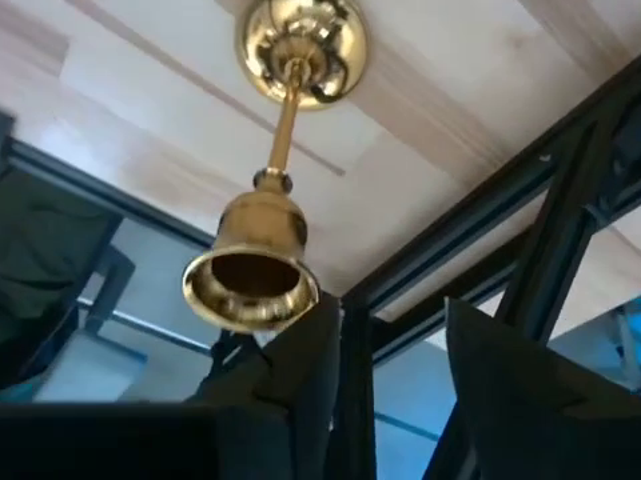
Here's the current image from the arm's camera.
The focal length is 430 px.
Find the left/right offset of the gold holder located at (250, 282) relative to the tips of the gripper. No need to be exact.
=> Approximately 4 centimeters to the left.
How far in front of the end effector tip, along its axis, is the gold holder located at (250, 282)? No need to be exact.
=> It's 2 centimeters.
